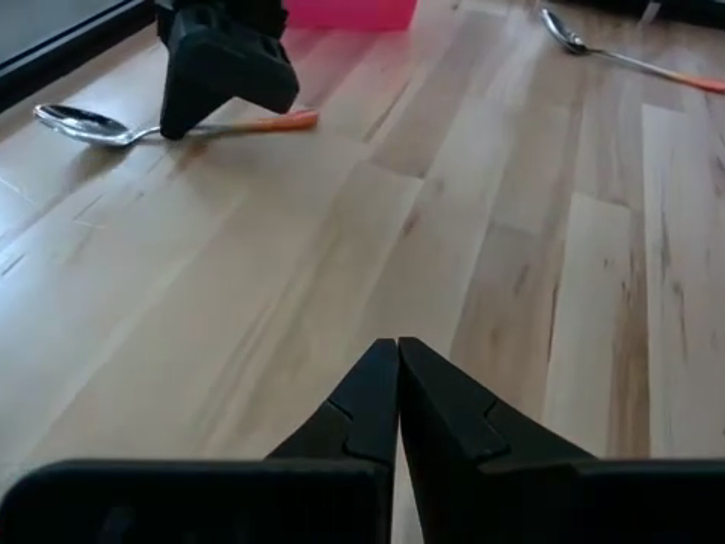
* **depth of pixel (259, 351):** 0.214 m
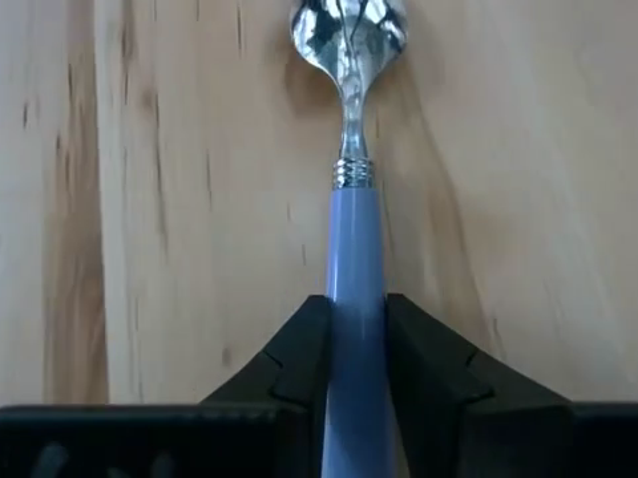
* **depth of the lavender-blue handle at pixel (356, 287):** 0.100 m
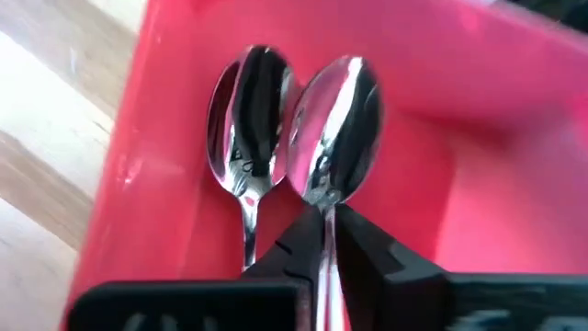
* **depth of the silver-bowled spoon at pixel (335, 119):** 0.100 m
